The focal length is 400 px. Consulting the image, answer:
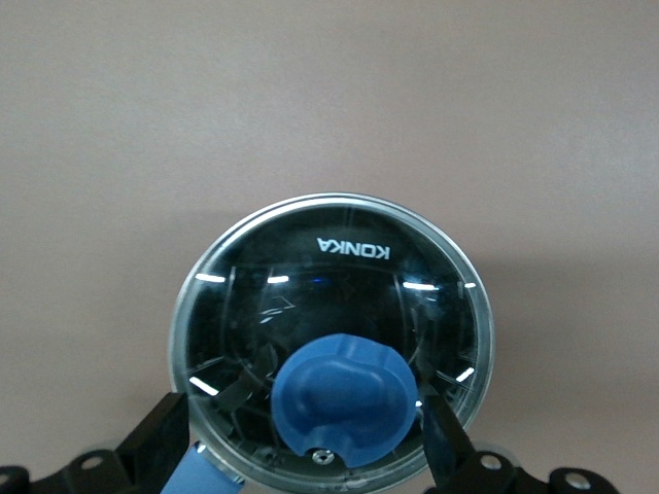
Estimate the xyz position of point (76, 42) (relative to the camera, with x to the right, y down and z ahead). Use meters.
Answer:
(-0.170, -0.138, 0.262)

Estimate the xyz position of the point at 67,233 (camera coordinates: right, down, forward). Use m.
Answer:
(-0.187, -0.013, 0.279)

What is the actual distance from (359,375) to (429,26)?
0.798 feet

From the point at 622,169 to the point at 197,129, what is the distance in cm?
31.5

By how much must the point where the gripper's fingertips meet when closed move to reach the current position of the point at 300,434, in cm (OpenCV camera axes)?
(-0.3, 1.4, 0.0)

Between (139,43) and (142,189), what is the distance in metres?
0.10

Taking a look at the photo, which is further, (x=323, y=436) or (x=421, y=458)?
(x=421, y=458)

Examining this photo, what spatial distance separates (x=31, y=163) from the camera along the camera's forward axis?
271 millimetres

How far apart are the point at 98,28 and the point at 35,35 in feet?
0.13

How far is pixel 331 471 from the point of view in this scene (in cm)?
21.5

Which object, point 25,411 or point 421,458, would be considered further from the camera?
point 25,411

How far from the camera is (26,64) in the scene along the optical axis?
26.2 centimetres

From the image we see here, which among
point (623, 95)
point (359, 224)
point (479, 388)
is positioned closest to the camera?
point (359, 224)

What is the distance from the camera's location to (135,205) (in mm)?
280

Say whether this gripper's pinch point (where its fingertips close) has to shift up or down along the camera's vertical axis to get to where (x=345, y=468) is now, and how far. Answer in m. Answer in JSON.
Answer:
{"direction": "down", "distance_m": 0.055}

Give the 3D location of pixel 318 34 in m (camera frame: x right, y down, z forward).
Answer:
(-0.010, -0.149, 0.272)

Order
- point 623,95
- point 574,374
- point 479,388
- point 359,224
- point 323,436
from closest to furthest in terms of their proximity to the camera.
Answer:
point 323,436 < point 359,224 < point 479,388 < point 623,95 < point 574,374

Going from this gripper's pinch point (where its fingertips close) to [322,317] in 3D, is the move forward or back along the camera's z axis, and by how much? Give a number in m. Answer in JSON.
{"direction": "forward", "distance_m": 0.034}

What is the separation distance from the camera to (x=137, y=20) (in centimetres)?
26.3

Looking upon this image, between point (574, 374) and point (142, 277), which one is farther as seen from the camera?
point (574, 374)

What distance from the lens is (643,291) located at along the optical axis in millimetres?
315

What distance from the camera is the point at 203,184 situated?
0.28 meters

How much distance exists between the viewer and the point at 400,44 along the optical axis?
0.28 m

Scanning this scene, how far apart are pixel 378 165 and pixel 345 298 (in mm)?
126

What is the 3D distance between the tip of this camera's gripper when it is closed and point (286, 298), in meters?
0.05

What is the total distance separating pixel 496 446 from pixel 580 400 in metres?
0.08

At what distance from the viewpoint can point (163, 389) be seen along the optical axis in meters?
0.30
